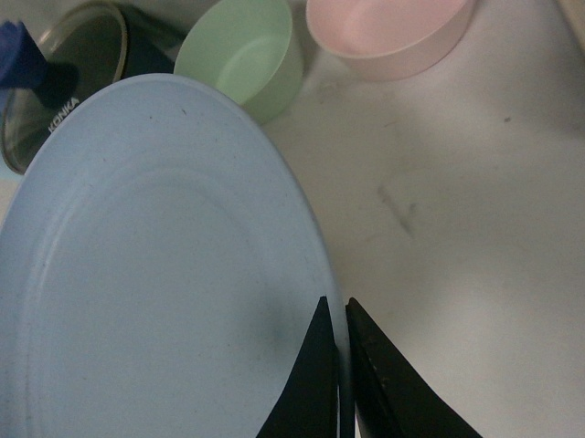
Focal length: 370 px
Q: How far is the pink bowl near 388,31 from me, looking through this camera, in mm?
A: 285
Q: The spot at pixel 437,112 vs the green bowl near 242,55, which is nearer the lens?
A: spot at pixel 437,112
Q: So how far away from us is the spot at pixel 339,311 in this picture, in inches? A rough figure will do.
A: 3
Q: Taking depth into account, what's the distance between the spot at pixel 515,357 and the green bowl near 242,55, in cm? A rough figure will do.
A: 33
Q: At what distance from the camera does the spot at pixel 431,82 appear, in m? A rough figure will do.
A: 0.26
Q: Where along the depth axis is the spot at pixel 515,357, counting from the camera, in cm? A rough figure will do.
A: 20
